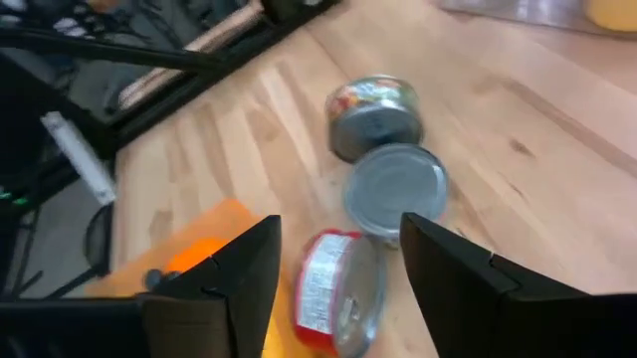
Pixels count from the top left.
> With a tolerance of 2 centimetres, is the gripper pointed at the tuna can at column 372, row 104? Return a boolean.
False
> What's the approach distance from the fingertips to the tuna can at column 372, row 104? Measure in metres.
Something like 0.163 metres.
